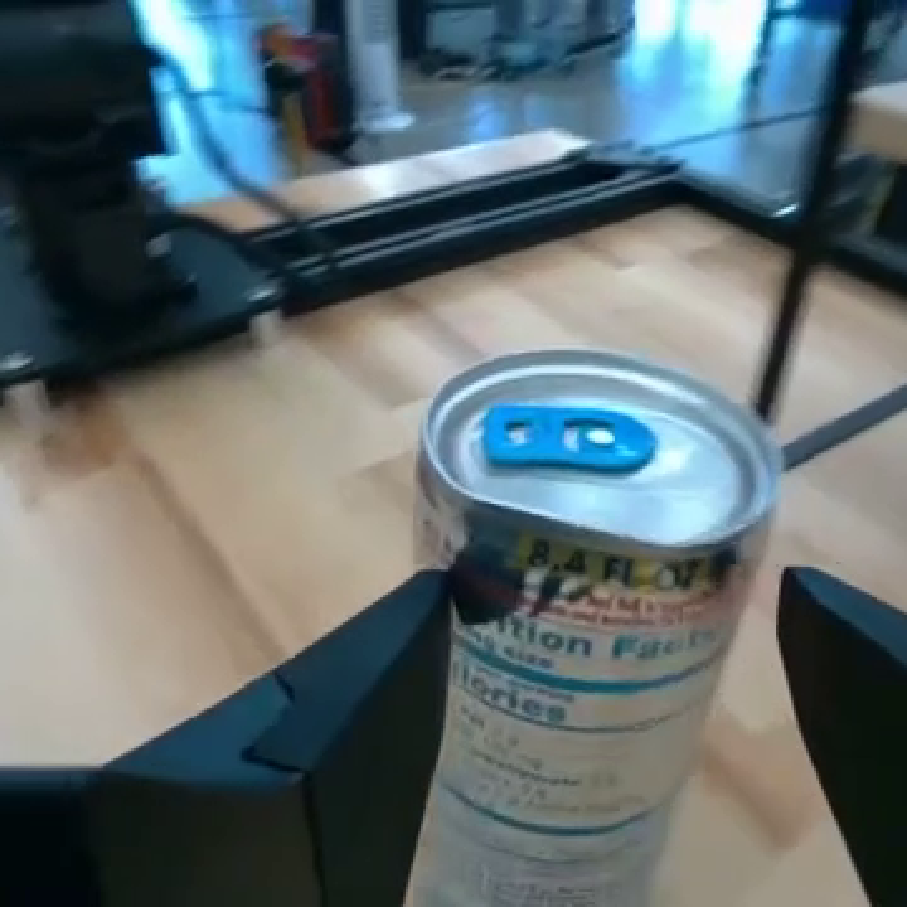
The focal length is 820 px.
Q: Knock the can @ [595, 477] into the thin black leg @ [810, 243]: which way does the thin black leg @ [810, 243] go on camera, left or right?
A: right
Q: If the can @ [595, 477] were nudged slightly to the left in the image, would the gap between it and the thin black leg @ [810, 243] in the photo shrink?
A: no
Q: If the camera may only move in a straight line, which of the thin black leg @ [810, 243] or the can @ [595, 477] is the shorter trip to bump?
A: the can
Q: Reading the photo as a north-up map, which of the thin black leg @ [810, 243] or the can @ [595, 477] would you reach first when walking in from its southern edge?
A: the can
